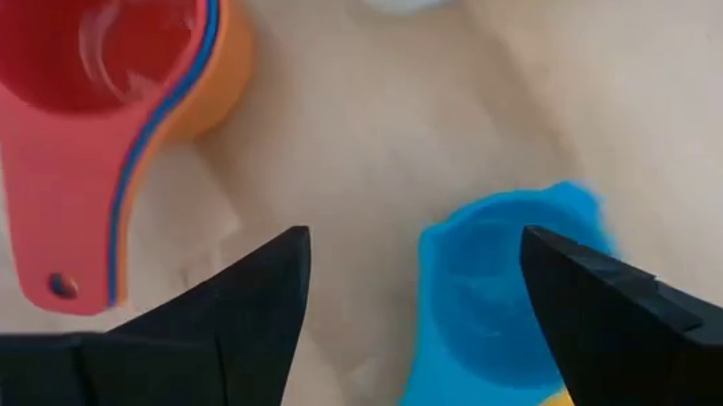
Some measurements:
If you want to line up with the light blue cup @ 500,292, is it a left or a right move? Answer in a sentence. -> The light blue cup @ 500,292 is positioned to the gripper's right.
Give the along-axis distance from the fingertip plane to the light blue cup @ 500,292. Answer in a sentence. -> The axial distance from the jaws to the light blue cup @ 500,292 is 6.2 centimeters.
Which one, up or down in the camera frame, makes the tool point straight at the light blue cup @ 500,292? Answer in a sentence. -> In the wrist camera frame, the gripper points at the light blue cup @ 500,292 by going down.
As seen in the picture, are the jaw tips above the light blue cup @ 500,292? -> Yes.
